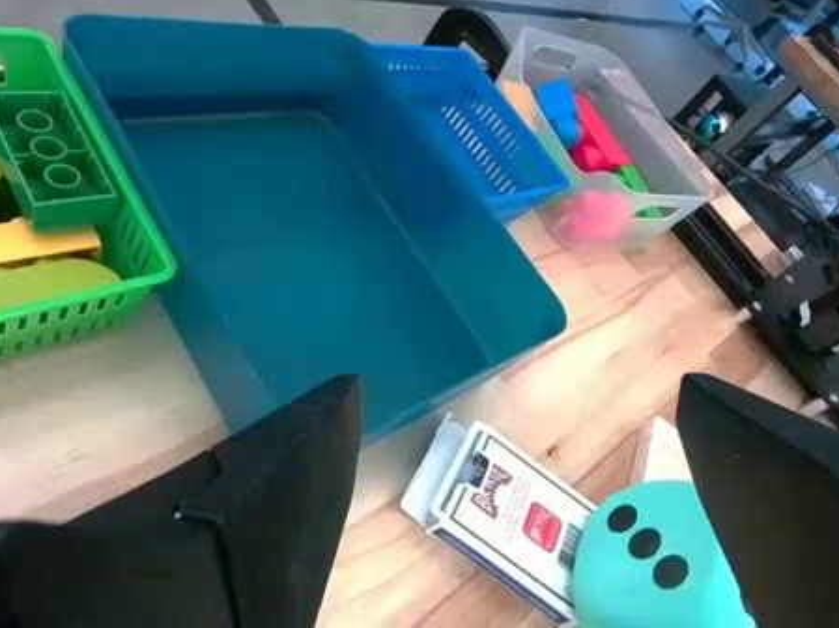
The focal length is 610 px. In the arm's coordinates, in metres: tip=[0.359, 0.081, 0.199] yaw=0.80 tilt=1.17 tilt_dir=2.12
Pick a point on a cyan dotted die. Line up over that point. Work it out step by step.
Cyan dotted die: at (651, 578)
Going straight down, the gripper lands: below the image
Error right in the image ≈ 0.158 m
Error up in the image ≈ 0.034 m
Image right, in the arm's axes = (cos(yaw), sin(yaw)) = (cos(0.80), sin(0.80)) = (0.697, 0.717)
Image up, in the arm's axes = (-sin(yaw), cos(yaw)) = (-0.717, 0.697)
Move = error right · image right + error up · image up = 0.158 · (0.697, 0.717) + 0.034 · (-0.717, 0.697) = (0.086, 0.137) m
Target = tip + move = (0.359, 0.081) + (0.086, 0.137) = (0.445, 0.218) m
Distance to move = √(0.086² + 0.137²) = 0.162 m
Lined up before the move (within 0.02 m)? 0.162 ≥ 0.02, so no
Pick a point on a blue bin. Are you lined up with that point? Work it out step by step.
Blue bin: at (514, 176)
Going straight down, the gripper lands: below the image
Error right in the image ≈ 0.116 m
Error up in the image ≈ 0.344 m
Image right, in the arm's axes = (cos(yaw), sin(yaw)) = (cos(0.80), sin(0.80)) = (0.697, 0.717)
Image up, in the arm's axes = (-sin(yaw), cos(yaw)) = (-0.717, 0.697)
Move = error right · image right + error up · image up = 0.116 · (0.697, 0.717) + 0.344 · (-0.717, 0.697) = (-0.166, 0.323) m
Target = tip + move = (0.359, 0.081) + (-0.166, 0.323) = (0.193, 0.404) m
Distance to move = √((-0.166)² + 0.323²) = 0.363 m
Lined up (within 0.02 m)? 0.363 ≥ 0.02, so no
